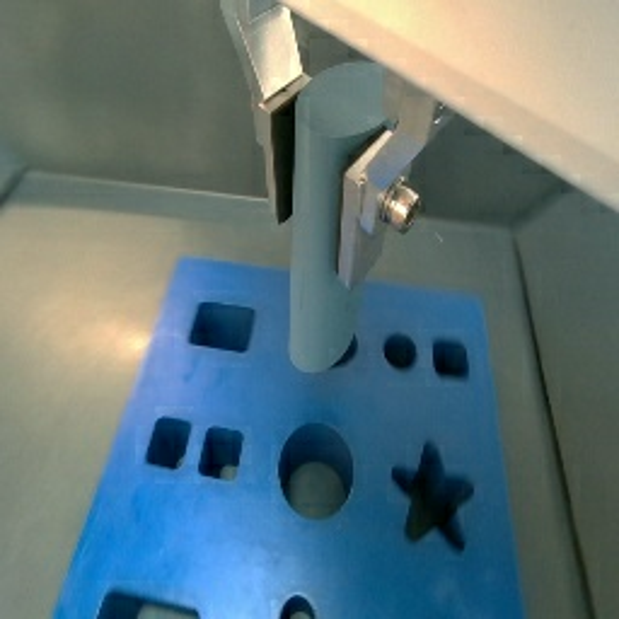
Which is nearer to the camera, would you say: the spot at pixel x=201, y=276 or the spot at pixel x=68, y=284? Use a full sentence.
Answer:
Out of the spot at pixel x=201, y=276 and the spot at pixel x=68, y=284, closest to the camera is the spot at pixel x=201, y=276.
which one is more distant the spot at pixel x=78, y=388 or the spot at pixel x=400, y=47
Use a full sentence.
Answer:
Between the spot at pixel x=400, y=47 and the spot at pixel x=78, y=388, the one that lies farther from the camera is the spot at pixel x=78, y=388.
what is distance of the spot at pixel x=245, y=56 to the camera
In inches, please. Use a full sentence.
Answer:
The camera is separated from the spot at pixel x=245, y=56 by 4.7 inches.
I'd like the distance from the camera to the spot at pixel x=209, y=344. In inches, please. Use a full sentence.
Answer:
The distance from the camera to the spot at pixel x=209, y=344 is 11.8 inches.
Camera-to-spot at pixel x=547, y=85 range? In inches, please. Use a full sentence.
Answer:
The camera is separated from the spot at pixel x=547, y=85 by 2.4 inches.
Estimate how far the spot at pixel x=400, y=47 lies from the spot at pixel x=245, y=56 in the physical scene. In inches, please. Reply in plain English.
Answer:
Straight-line distance, the spot at pixel x=245, y=56 to the spot at pixel x=400, y=47: 2.4 inches.
